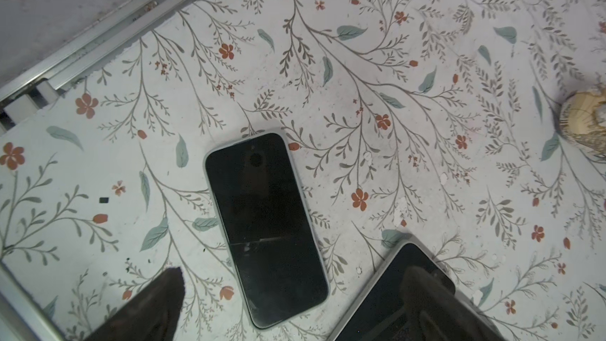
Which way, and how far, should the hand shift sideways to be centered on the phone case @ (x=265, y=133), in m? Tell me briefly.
Best guess: 0.02 meters to the left.

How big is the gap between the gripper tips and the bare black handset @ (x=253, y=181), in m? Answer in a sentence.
It's 0.12 meters.

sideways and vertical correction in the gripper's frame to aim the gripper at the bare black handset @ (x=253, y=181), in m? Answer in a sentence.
It's 0.03 meters to the left and 0.03 meters down in the gripper's frame.

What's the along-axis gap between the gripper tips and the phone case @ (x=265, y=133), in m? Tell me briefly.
Looks like 0.13 meters.

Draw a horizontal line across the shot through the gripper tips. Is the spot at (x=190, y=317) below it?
Yes.

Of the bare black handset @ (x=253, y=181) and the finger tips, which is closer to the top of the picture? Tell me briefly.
The bare black handset @ (x=253, y=181) is nearer the top of the picture than the finger tips.

